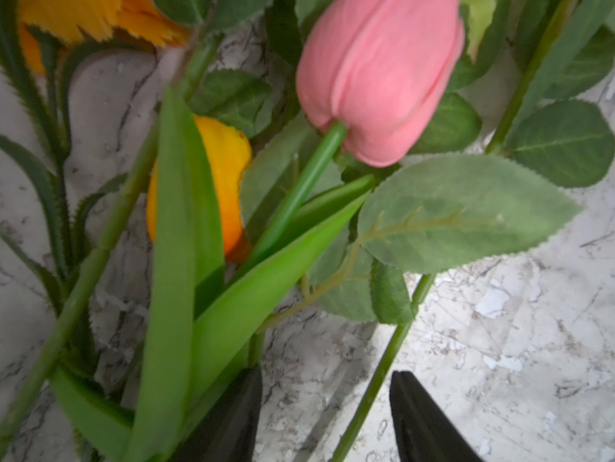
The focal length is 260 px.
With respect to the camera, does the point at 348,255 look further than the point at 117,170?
No

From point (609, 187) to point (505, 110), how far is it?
61mm

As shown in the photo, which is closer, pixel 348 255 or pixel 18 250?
pixel 348 255

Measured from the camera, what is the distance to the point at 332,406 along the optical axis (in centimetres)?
11.3

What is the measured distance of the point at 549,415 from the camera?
0.114 metres

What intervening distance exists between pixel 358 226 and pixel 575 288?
0.372 ft

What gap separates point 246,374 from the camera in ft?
0.296

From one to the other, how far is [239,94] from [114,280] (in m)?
0.085

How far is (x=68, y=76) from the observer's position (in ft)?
0.330

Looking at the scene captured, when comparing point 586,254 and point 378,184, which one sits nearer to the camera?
point 378,184

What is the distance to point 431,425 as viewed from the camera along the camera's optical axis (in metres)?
0.063

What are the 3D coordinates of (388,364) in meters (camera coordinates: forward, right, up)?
(0.101, 0.033, -0.050)

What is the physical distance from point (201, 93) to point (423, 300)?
108 mm

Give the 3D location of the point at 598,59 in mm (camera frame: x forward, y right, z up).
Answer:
(93, 112, 62)

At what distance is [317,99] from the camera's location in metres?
0.066

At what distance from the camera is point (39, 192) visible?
98 millimetres

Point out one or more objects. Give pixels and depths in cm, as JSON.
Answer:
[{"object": "orange tulip", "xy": [227, 176], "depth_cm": 8.0}, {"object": "pink tulip bud", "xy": [379, 80], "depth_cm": 5.9}]

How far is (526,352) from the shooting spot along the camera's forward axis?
0.112m
